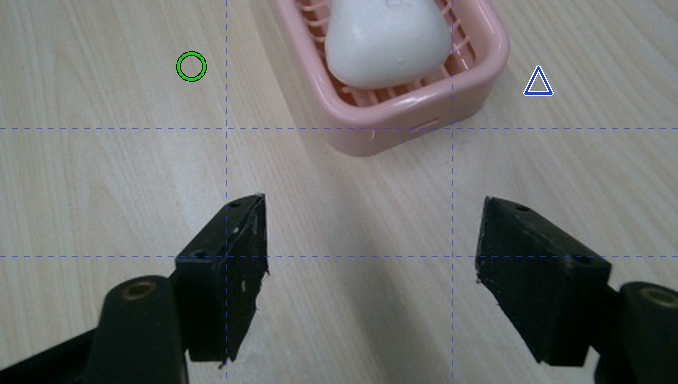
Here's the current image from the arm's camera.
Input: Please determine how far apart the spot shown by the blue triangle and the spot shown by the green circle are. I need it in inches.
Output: 7.1 inches
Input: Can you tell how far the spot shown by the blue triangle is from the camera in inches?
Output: 6.9 inches
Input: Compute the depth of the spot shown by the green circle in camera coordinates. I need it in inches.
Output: 7.3 inches
